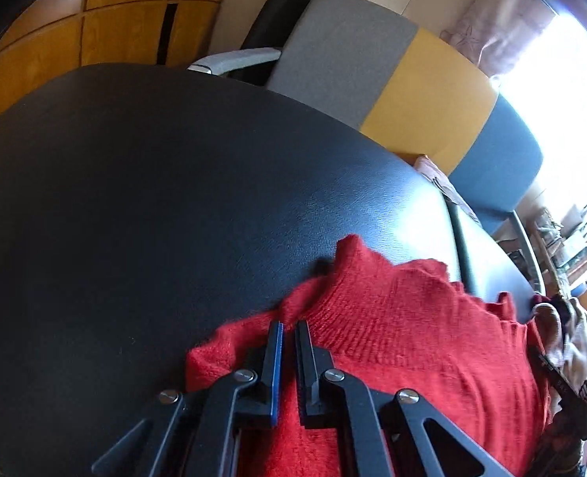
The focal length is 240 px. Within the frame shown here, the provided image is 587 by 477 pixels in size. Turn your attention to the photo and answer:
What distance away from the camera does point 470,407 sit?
0.10 m

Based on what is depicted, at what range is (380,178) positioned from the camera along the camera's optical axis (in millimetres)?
265

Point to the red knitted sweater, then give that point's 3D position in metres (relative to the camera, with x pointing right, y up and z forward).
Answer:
[402, 342], at (0.068, -0.062, 0.127)

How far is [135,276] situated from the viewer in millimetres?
115

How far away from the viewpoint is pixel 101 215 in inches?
4.97

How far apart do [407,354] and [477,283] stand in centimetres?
19.4

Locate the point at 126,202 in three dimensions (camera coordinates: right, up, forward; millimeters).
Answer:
(-116, 28, 139)

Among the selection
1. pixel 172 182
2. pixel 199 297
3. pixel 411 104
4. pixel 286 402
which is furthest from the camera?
pixel 411 104

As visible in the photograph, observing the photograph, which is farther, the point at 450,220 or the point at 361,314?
the point at 450,220

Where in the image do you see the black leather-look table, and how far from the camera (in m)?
(142, 193), 0.147 m

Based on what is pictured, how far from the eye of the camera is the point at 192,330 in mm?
110

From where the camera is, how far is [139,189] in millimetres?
148

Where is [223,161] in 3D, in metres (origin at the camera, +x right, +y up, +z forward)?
(-0.059, 0.066, 0.192)

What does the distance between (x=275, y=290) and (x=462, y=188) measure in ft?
2.96

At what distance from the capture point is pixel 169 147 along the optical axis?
0.18m

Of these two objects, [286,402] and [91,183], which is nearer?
[286,402]

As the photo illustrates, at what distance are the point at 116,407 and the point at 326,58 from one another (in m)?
0.92

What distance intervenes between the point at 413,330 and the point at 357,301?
4.7cm

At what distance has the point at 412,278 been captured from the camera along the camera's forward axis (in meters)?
0.16
